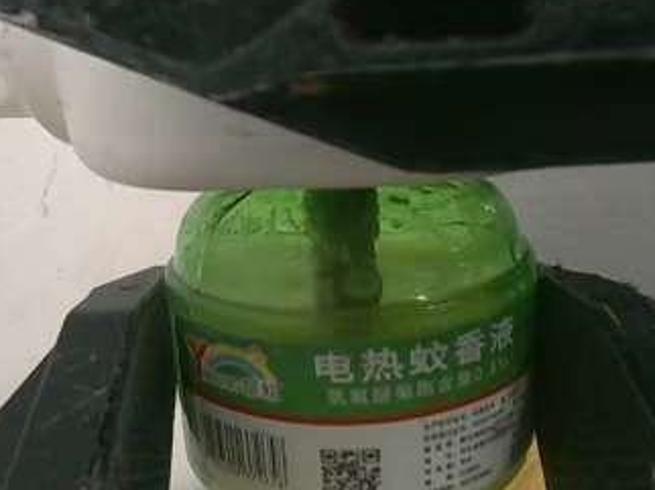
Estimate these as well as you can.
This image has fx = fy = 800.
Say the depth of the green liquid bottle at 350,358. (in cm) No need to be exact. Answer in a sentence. The green liquid bottle at 350,358 is at a depth of 8 cm.
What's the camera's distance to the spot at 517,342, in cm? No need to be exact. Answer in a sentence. The range from the camera to the spot at 517,342 is 8 cm.
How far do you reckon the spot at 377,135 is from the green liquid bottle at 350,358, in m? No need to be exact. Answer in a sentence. Measured in 3D, the distance from the spot at 377,135 to the green liquid bottle at 350,358 is 0.03 m.
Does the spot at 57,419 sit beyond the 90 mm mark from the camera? Nope
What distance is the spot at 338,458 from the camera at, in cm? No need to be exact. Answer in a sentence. In this image, the depth of the spot at 338,458 is roughly 8 cm.
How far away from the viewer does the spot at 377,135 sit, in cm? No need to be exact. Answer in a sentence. The camera is separated from the spot at 377,135 by 6 cm.
